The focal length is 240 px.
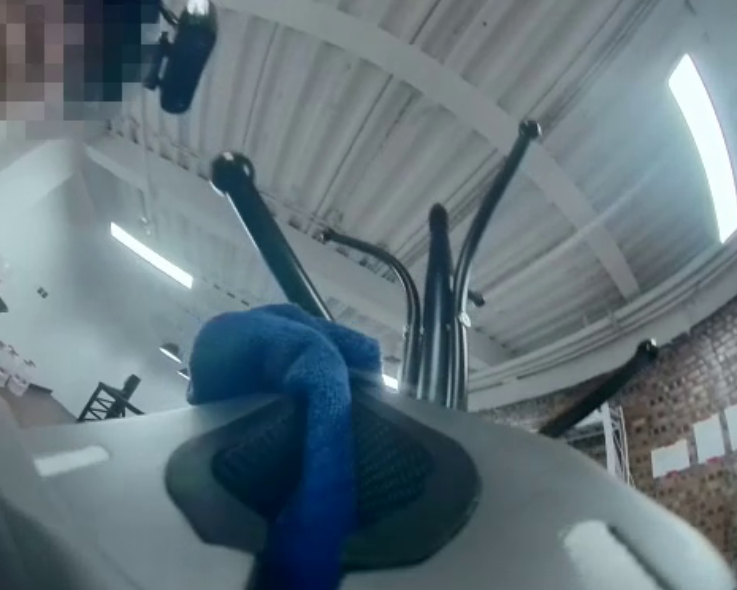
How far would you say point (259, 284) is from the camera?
2.840m

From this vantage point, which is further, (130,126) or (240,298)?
(240,298)

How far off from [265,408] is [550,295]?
2649 millimetres

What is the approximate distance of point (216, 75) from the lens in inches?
40.78

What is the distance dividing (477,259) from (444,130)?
1057 millimetres

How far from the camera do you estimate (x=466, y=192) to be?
1497mm

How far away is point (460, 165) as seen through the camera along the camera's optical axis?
1.364 m

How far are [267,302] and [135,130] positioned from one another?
2604mm

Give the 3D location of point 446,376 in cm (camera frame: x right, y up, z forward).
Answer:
(5.9, -6.1, 17.7)

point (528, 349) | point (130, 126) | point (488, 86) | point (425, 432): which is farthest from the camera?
point (528, 349)

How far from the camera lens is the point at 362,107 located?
118.1cm

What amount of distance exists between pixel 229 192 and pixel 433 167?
160.0 centimetres

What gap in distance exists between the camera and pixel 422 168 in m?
1.432

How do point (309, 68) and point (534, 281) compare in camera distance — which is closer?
point (309, 68)

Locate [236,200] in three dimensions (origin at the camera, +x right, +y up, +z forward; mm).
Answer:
(-61, 44, 95)

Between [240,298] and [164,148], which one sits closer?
[164,148]

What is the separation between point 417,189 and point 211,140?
1682mm

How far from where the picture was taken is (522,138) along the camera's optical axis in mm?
197

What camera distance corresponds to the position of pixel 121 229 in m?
1.642

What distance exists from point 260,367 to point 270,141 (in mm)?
1864

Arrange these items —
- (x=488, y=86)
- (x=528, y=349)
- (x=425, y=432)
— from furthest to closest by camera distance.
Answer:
(x=528, y=349)
(x=488, y=86)
(x=425, y=432)

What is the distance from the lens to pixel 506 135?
966mm

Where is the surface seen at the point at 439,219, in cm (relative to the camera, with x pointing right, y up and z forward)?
(10.0, 10.1, 31.7)
